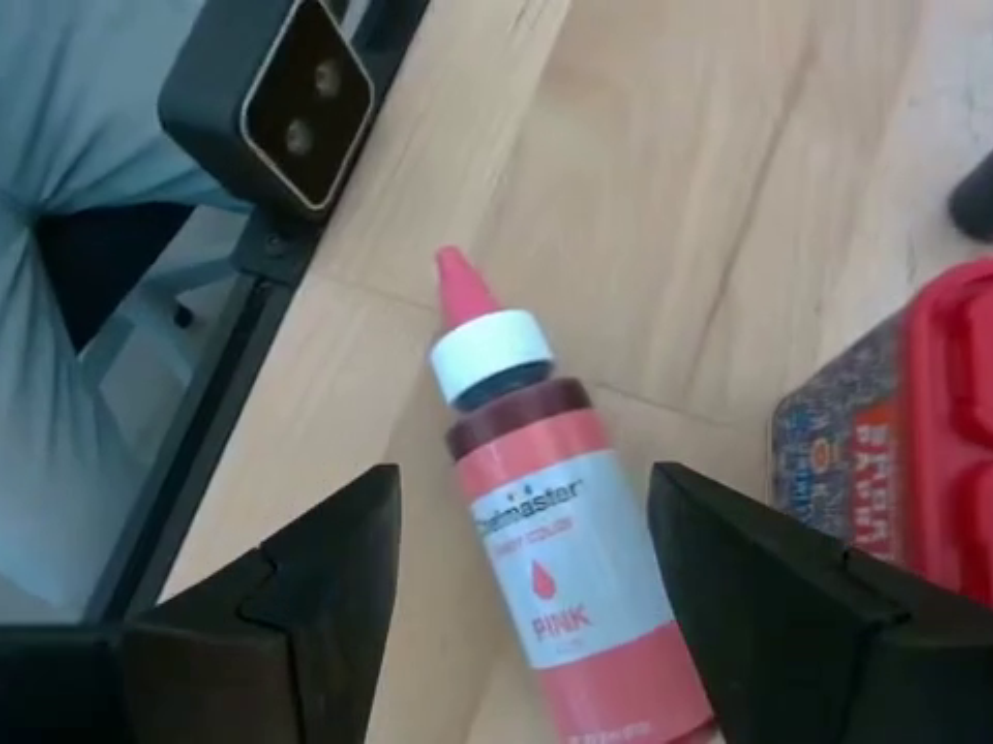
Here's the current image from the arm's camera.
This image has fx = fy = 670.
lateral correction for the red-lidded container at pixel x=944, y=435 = 4.9 cm to the right.
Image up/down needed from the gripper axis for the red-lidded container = Up.
